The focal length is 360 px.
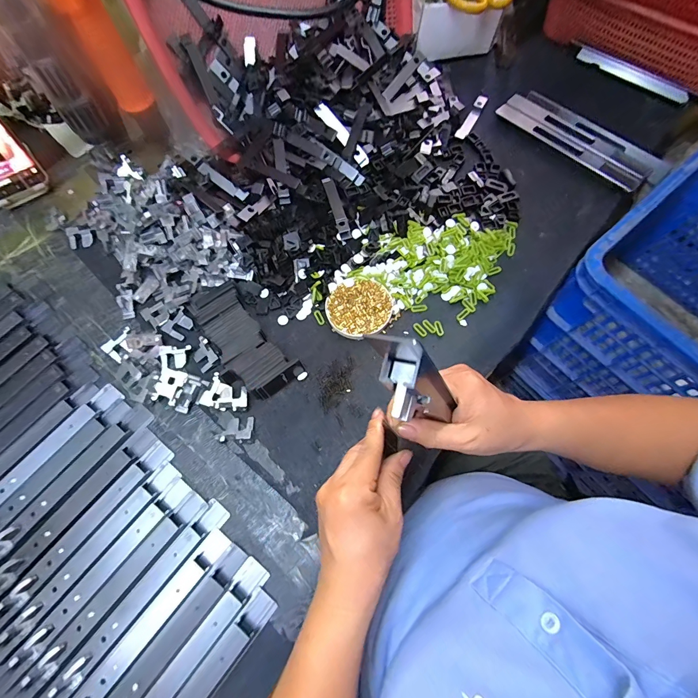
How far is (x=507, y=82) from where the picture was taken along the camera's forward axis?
1.940ft

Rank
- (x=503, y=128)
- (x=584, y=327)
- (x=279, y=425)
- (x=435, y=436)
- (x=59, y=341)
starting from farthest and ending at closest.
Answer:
(x=503, y=128), (x=584, y=327), (x=59, y=341), (x=279, y=425), (x=435, y=436)

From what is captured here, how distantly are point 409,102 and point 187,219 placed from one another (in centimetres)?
34.1

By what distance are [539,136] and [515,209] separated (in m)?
0.144

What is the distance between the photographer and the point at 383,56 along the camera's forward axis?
0.497 metres

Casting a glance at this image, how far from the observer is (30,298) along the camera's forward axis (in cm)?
44.1

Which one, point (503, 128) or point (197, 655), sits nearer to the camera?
point (197, 655)

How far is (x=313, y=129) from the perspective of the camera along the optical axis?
478mm

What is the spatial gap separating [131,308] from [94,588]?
0.286 meters

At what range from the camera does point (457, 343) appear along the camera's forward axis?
406 mm

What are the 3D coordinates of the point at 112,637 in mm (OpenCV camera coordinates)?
(-198, 242, 298)

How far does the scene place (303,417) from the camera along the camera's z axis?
1.241 ft

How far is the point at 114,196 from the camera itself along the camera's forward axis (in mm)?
455

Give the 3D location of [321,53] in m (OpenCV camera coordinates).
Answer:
(-0.038, -0.410, 0.493)

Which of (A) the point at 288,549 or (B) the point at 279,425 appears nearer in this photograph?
(A) the point at 288,549

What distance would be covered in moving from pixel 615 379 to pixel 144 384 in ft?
1.926

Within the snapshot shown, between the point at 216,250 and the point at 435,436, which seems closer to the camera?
the point at 435,436

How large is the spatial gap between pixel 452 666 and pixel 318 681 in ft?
0.287

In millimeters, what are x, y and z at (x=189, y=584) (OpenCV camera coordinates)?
(-140, 206, 312)

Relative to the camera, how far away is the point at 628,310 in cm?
39.0

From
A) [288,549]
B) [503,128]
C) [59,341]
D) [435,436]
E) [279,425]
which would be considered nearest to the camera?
[435,436]

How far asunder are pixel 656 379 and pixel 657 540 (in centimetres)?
28.1

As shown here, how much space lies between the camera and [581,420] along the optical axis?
11.39 inches
